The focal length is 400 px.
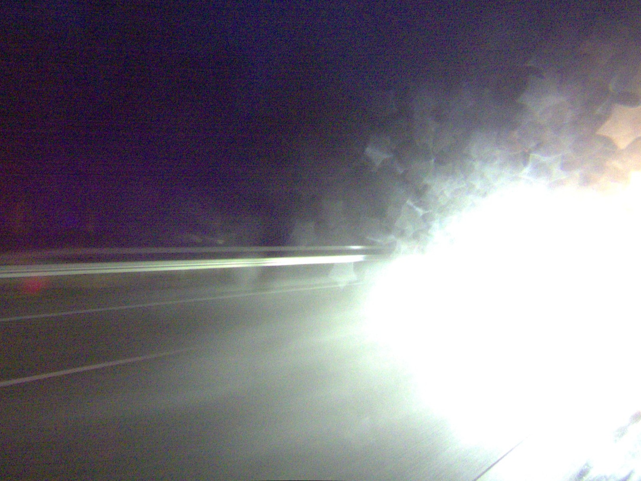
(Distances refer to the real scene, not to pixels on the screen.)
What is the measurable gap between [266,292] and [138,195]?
29.0 metres

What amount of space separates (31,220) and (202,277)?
44.3ft

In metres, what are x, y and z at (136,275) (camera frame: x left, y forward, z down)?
(6.38, 13.44, 1.15)

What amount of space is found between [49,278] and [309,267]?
10.1 metres

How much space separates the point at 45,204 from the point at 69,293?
13449 millimetres

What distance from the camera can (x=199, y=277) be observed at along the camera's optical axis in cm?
1363

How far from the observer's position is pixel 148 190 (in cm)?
3135

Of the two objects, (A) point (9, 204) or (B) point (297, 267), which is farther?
(A) point (9, 204)

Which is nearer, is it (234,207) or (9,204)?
(9,204)

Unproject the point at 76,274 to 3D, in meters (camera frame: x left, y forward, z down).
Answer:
(6.72, 10.60, 0.90)

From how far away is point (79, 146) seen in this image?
25127mm

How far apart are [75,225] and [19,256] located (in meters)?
14.5

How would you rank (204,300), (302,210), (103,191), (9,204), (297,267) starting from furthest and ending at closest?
(302,210) > (103,191) > (9,204) > (297,267) > (204,300)

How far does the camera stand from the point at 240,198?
28.9 metres

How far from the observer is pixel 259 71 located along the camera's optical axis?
1.22 m

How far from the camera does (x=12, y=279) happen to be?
9.85m

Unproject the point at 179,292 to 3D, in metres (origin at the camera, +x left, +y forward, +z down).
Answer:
(3.78, 10.47, 1.33)

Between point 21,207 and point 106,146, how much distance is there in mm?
7000

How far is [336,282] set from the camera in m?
13.0

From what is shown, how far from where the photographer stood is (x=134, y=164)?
25.7 meters

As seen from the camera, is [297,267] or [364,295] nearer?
[364,295]

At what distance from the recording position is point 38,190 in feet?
67.2

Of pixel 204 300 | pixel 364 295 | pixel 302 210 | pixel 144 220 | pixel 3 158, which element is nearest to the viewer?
pixel 204 300
